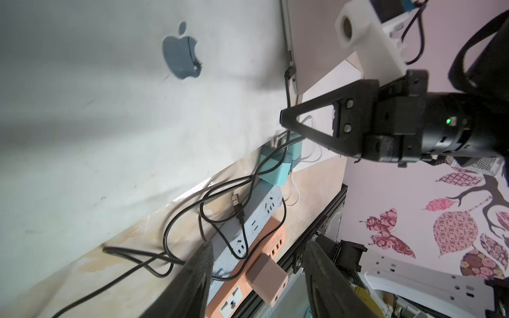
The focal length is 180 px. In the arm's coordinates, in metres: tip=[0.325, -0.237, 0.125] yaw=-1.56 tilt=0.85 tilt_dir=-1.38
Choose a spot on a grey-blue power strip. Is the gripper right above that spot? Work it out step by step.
Grey-blue power strip: pixel (264, 202)
Going straight down, the gripper lands at: (174, 189)
Gap right in the picture ≈ 0.113 m
Gap up in the picture ≈ -0.063 m
Picture right, in the arm's axes = (cos(yaw), sin(yaw)) = (cos(-1.56), sin(-1.56)) = (0.011, -1.000)
Picture up, in the arm's axes = (-sin(yaw), cos(yaw)) = (1.000, 0.011)
Move = gap right · picture right + gap up · picture up = 0.113 · (0.011, -1.000) + (-0.063) · (1.000, 0.011) = (-0.062, -0.114) m
Goal = tip + move = (0.325, -0.237) + (-0.062, -0.114) = (0.263, -0.351) m
Distance to move = √((-0.062)² + (-0.114)²) = 0.130 m
Lined up (within 0.02 m)? 0.130 ≥ 0.02, so no
